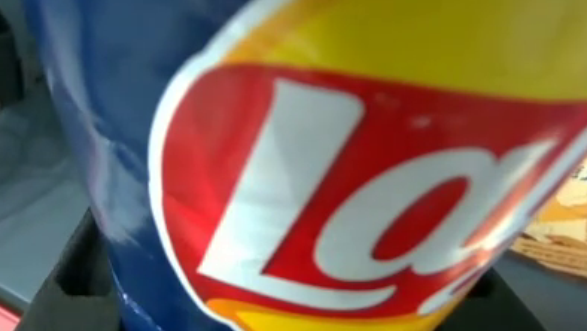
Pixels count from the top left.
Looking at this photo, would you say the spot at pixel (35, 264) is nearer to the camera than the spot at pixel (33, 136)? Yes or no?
yes
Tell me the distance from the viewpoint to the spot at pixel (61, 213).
The distance from the camera to the spot at pixel (61, 213) comes out to 0.347 metres.
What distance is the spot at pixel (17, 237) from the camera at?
Along the camera's viewing axis, the spot at pixel (17, 237) is 0.332 metres out.
